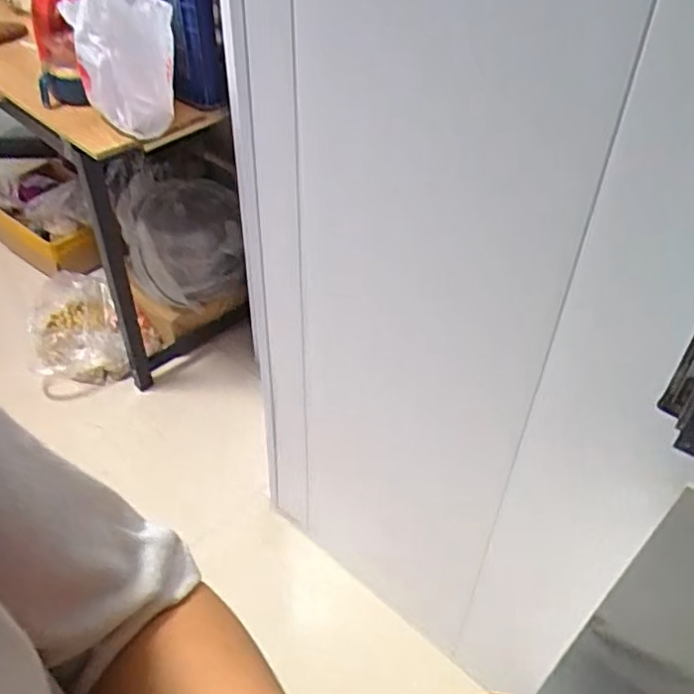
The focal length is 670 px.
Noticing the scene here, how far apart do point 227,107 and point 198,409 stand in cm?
83.5

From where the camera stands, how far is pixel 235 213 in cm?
195.2

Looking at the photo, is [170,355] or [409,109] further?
[170,355]

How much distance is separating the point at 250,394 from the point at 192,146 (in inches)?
33.14

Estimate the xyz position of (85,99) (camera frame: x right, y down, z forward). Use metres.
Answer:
(-0.582, -0.550, 1.470)

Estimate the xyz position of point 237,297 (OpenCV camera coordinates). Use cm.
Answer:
(-32.2, -14.6, 195.7)

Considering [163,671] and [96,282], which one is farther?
[96,282]

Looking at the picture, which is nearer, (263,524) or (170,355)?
(263,524)

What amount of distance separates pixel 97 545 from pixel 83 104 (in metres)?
1.441

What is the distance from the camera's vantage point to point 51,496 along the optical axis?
26.2 centimetres

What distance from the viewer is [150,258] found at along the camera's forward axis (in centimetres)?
190.7

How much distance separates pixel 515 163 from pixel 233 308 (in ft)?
4.124

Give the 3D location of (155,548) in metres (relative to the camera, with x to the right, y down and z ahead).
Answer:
(-0.091, 0.095, 0.312)

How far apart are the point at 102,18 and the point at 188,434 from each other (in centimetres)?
107.7

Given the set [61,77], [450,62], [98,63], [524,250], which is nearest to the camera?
[450,62]

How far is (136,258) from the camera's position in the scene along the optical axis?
195.7cm

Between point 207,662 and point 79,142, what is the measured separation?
4.774 feet

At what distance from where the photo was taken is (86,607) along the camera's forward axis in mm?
272

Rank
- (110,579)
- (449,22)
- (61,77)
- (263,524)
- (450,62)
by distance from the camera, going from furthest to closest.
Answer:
(263,524)
(61,77)
(450,62)
(449,22)
(110,579)

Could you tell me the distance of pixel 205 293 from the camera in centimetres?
196.6

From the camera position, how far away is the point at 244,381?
6.347ft

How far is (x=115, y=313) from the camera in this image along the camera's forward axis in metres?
1.986

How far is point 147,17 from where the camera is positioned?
1.376m
